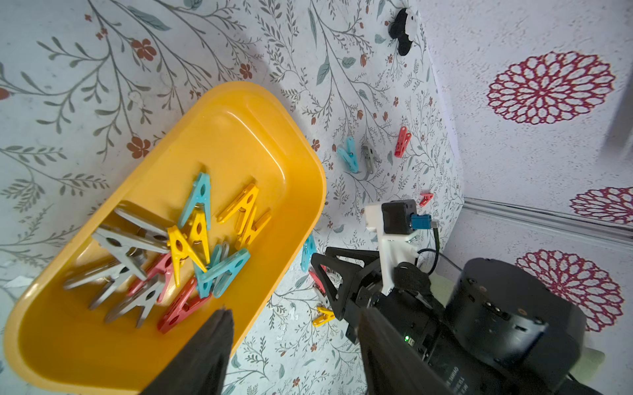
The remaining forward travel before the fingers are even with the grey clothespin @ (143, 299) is 0.076 m.
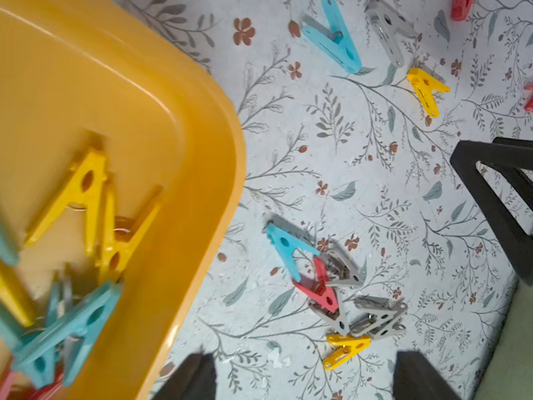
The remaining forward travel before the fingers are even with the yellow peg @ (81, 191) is 0.095 m.
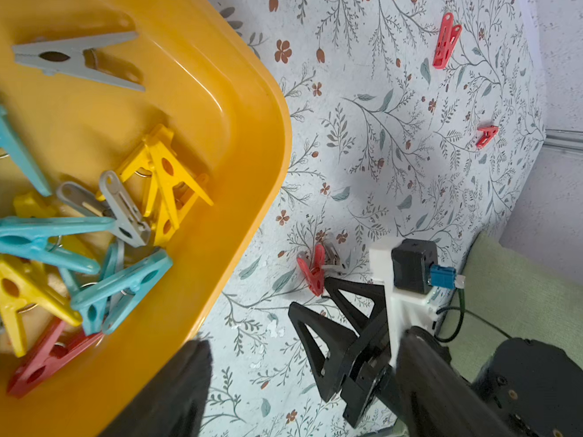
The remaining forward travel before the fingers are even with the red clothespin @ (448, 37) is 0.333 m.
